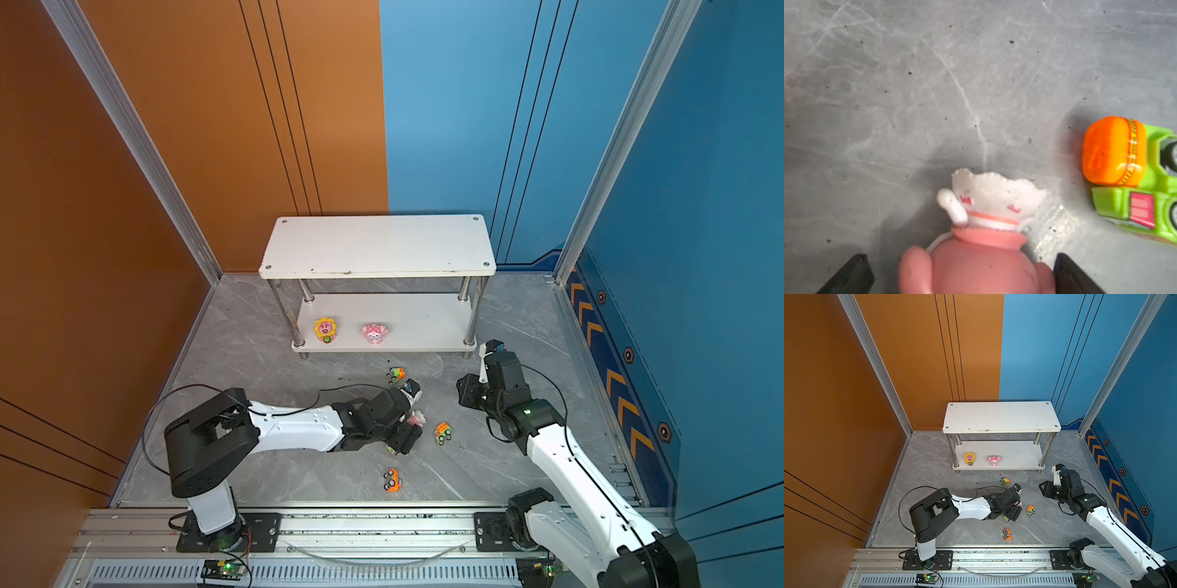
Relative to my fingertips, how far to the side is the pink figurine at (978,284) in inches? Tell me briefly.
My estimate is 0.2 inches to the right.
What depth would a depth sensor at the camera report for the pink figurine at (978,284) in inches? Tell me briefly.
Close to 2.7 inches.
